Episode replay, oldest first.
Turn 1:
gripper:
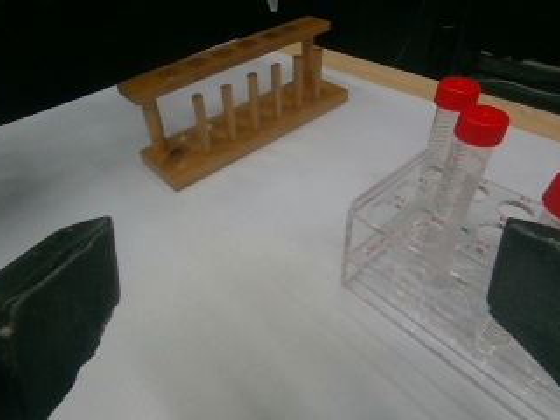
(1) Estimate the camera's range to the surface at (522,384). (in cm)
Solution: The range from the camera to the surface at (522,384) is 20.8cm.
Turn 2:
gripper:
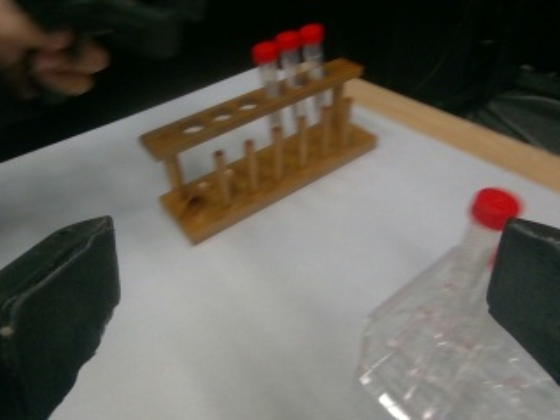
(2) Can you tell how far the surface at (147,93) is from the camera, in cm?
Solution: The surface at (147,93) has a depth from the camera of 76.5cm.
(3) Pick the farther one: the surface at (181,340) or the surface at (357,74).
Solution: Between the surface at (181,340) and the surface at (357,74), the more distant from the lens is the surface at (357,74).
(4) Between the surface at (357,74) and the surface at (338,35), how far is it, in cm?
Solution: The straight-line distance between the surface at (338,35) and the surface at (357,74) is 110.1cm.
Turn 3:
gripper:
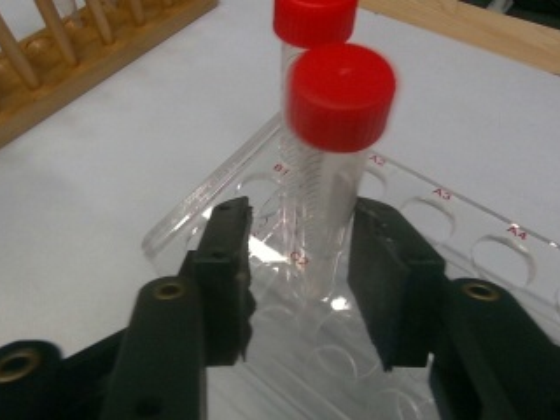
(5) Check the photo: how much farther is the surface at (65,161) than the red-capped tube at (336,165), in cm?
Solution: The depth of the surface at (65,161) exceeds that of the red-capped tube at (336,165) by 15.0cm.
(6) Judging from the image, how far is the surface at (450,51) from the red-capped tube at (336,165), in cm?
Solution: The distance separating the surface at (450,51) and the red-capped tube at (336,165) is roughly 26.4cm.
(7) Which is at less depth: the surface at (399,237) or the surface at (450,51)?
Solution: Weighing the surface at (399,237) against the surface at (450,51) for camera distance, the nearer is the surface at (399,237).
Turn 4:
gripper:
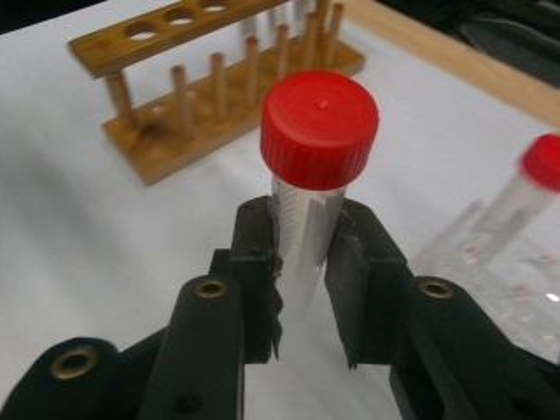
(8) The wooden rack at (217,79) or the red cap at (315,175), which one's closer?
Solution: Between the red cap at (315,175) and the wooden rack at (217,79), the one that comes first in depth is the red cap.
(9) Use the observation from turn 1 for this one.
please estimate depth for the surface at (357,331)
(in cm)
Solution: The surface at (357,331) is at a depth of 23.7cm.
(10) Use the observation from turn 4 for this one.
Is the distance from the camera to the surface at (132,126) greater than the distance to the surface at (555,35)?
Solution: no
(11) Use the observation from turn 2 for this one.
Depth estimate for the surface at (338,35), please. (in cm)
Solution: As far as I can tell, the surface at (338,35) is 138.2cm from the camera.
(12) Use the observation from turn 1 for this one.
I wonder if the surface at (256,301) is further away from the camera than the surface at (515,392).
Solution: yes
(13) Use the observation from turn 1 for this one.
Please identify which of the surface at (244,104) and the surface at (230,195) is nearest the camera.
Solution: Depth-wise, of the surface at (244,104) and the surface at (230,195), the nearer is the surface at (230,195).
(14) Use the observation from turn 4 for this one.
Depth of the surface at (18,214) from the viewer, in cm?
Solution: The camera is separated from the surface at (18,214) by 25.4cm.
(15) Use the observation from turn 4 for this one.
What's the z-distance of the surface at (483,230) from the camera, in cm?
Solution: Looking through the camera, the surface at (483,230) is about 17.5cm away.
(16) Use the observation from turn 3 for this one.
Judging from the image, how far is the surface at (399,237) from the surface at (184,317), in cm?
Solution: The estimated distance from the surface at (184,317) to the surface at (399,237) is 4.9cm.
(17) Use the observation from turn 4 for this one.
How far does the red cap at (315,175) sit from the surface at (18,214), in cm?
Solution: The Euclidean distance from the surface at (18,214) to the red cap at (315,175) measures 27.0cm.
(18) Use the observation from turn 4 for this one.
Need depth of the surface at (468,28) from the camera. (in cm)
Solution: Relative to the camera, the surface at (468,28) sits at a depth of 163.0cm.
